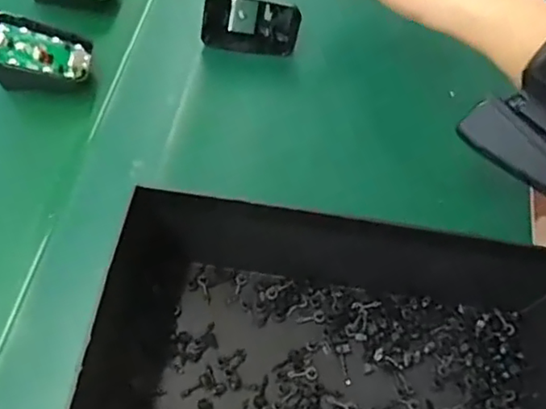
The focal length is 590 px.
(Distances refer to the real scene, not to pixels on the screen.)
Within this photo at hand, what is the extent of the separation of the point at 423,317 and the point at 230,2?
25.3cm

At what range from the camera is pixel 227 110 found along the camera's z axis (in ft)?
1.411

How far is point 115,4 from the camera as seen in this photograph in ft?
1.501

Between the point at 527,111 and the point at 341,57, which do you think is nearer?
the point at 527,111

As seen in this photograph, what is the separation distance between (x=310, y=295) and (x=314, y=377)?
47 millimetres

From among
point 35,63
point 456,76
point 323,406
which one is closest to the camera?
point 323,406

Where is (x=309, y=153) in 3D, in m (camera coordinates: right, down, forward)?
(0.027, -0.039, 0.445)

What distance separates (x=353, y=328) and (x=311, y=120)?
0.571 ft

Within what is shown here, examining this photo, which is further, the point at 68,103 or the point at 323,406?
the point at 68,103

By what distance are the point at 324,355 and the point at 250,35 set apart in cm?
23.9

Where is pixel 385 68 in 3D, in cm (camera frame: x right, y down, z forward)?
(8.6, -10.4, 44.7)

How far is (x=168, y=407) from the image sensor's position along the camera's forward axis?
0.311 metres

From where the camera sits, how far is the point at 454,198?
429 millimetres

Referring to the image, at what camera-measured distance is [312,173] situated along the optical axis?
1.454 feet

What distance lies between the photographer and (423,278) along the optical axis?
367 millimetres

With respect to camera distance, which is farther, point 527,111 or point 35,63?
point 35,63

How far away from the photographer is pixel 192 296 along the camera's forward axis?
1.112ft

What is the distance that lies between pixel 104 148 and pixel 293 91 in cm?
15.0

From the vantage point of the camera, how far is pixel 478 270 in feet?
1.178

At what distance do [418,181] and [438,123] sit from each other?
46 millimetres

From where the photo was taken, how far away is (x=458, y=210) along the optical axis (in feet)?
1.390

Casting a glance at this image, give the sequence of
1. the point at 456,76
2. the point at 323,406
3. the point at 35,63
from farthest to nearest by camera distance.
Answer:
the point at 456,76, the point at 35,63, the point at 323,406

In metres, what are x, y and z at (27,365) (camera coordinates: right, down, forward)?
(-0.140, 0.091, 0.334)
